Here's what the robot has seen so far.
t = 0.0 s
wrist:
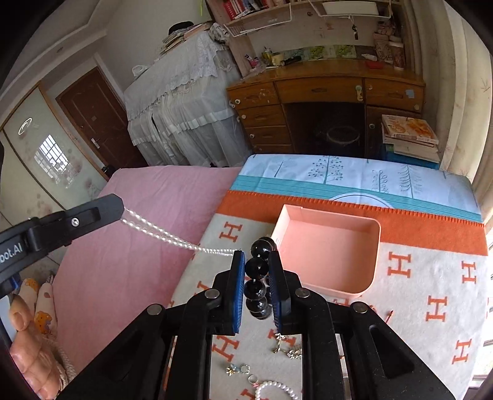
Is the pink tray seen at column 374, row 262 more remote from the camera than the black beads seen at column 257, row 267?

Yes.

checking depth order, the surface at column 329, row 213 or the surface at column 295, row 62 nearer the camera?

The surface at column 329, row 213.

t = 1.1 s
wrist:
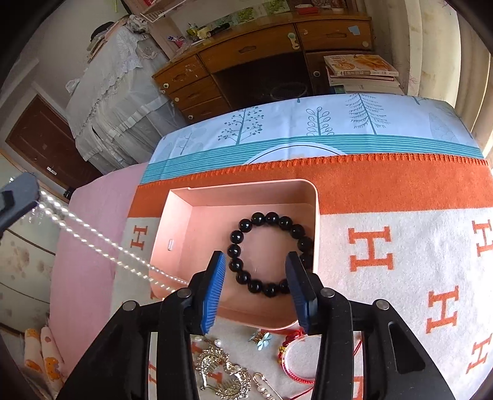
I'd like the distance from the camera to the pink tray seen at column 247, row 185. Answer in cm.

Roughly 18.6 centimeters.

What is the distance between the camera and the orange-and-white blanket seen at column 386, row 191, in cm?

Roughly 17.3 centimeters.

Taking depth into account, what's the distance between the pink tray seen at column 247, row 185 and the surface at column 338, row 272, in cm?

Roughly 12.5 centimeters.

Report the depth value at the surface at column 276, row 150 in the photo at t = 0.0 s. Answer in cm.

Roughly 137.1 centimeters.

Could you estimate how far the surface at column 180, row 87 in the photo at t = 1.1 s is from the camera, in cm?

Roughly 88.1 centimeters.

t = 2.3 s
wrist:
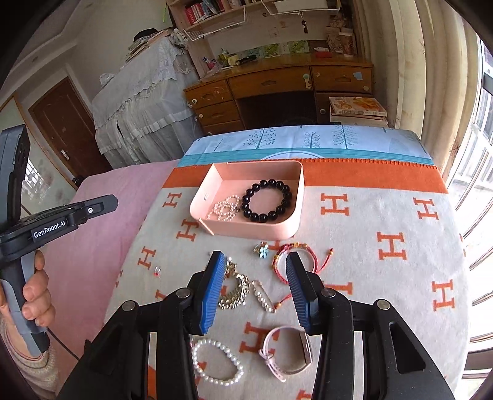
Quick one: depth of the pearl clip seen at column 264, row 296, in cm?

Roughly 23.6 centimeters.

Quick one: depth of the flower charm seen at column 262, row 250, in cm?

Roughly 26.5 centimeters.

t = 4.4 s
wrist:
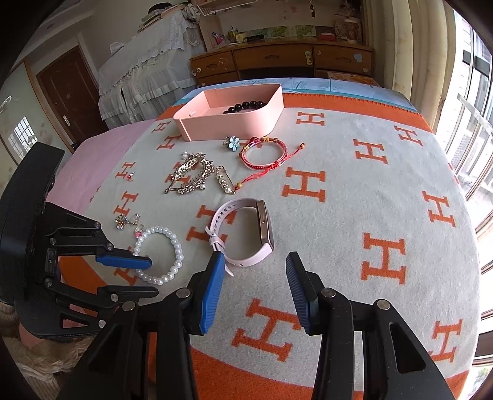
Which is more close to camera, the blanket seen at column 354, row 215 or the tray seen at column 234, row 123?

The blanket.

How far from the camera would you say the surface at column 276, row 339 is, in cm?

Roughly 12.2 centimeters.

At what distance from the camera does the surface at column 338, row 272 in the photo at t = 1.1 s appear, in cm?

Roughly 16.3 centimeters.

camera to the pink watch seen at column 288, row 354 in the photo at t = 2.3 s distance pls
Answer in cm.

Roughly 18.1 centimeters.

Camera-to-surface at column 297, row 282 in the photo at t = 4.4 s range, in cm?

Roughly 9.0 centimeters.

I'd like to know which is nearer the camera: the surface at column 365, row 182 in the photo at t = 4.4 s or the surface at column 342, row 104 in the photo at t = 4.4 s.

The surface at column 365, row 182 in the photo at t = 4.4 s.

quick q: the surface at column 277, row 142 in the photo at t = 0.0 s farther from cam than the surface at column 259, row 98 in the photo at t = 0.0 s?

Yes.

